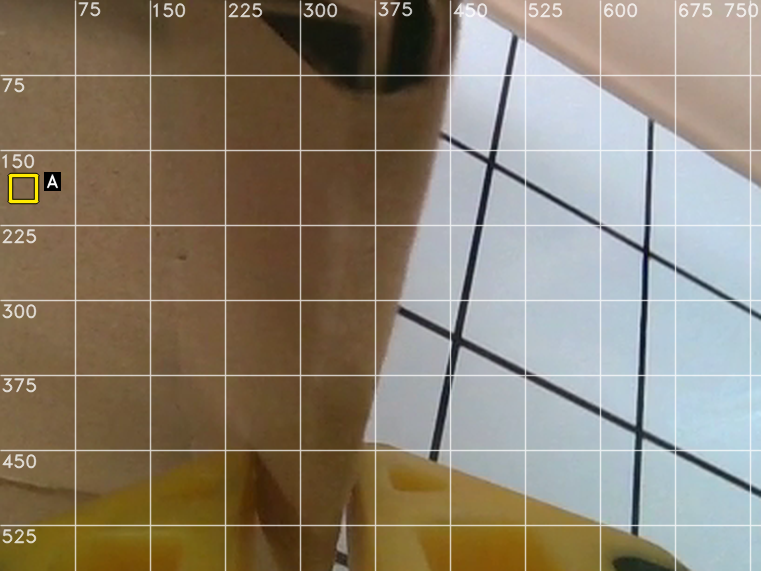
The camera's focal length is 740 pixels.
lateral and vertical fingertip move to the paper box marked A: Left by 41 millimetres, then up by 27 millimetres
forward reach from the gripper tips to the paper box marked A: 32 millimetres
